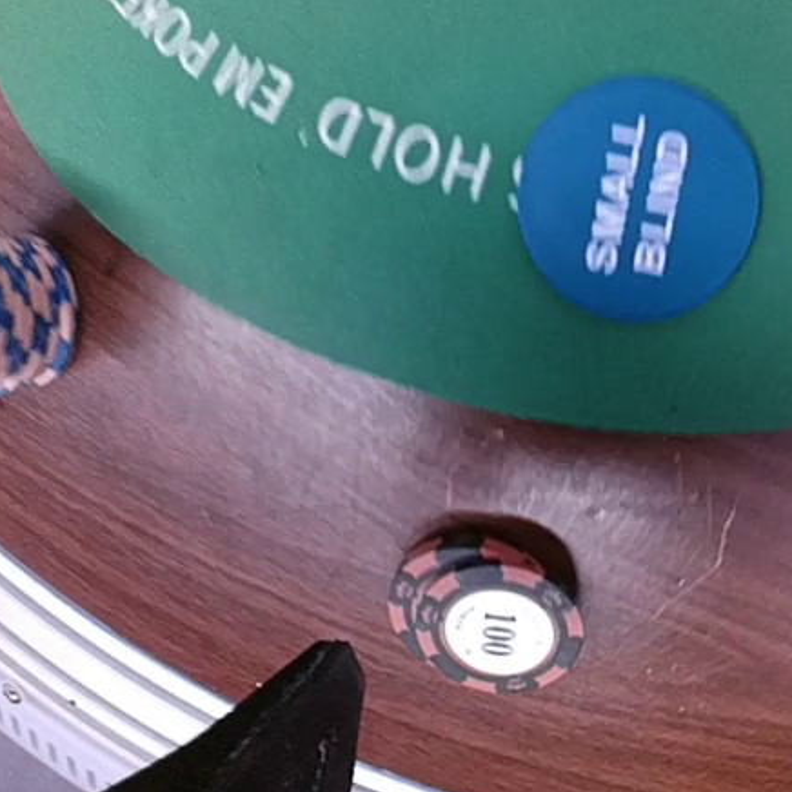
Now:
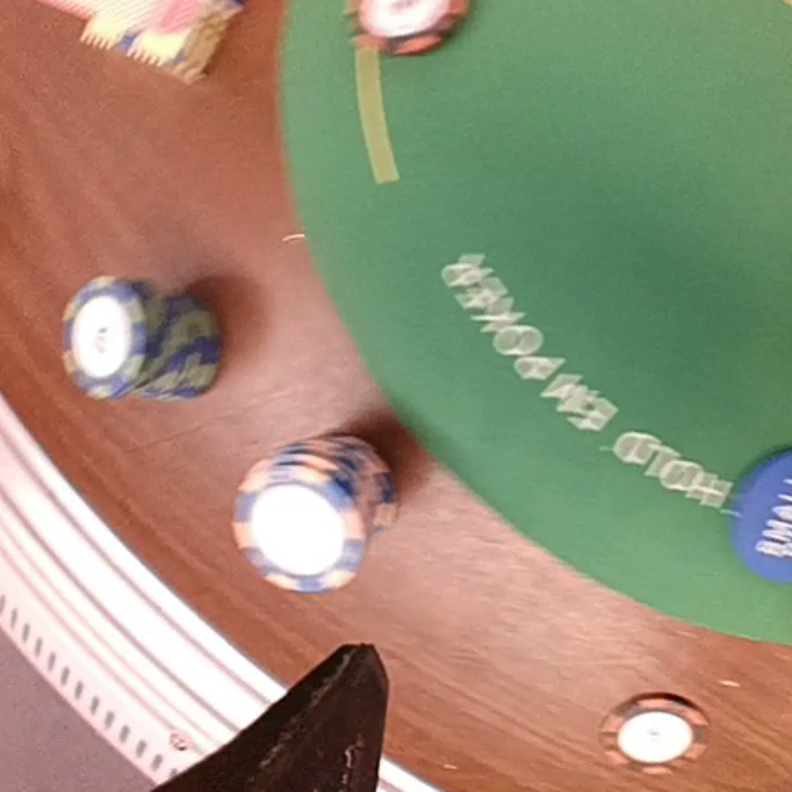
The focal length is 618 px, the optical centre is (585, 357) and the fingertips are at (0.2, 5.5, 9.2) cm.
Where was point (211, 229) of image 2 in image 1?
out of view
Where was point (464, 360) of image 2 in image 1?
[117, 80]
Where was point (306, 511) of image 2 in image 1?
out of view
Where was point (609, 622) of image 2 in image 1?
[369, 425]
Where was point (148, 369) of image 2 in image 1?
out of view
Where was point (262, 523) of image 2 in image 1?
out of view
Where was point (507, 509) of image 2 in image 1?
[194, 273]
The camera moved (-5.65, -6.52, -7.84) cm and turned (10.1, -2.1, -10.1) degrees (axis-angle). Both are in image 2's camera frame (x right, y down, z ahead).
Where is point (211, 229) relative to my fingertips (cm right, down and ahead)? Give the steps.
Match in image 1: out of view, so can't triangulate
Depth: about 20.2 cm
Right of the camera: about -14.2 cm
Down from the camera: about -4.8 cm
From the fingertips = (right, down, depth) - fingertips = (-14.2, -4.8, 20.2) - (0.2, 5.5, 9.2) = (-14.4, -10.3, 11.0) cm
Between the fingers? no
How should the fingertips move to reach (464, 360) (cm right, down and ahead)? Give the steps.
Match in image 1: (117, 80)
Lens distortion: too large to triangulate
Depth: about 20.3 cm
Right of the camera = (x - centre x) * depth / focal length = (464 - 585) * 20.3 / 618 = -4.0 cm
Down from the camera = (y - centre y) * depth / focal length = (360 - 357) * 20.3 / 618 = 0.1 cm
From the fingertips = (right, down, depth) - fingertips = (-4.0, 0.1, 20.3) - (0.2, 5.5, 9.2) = (-4.2, -5.4, 11.1) cm
Between the fingers? no
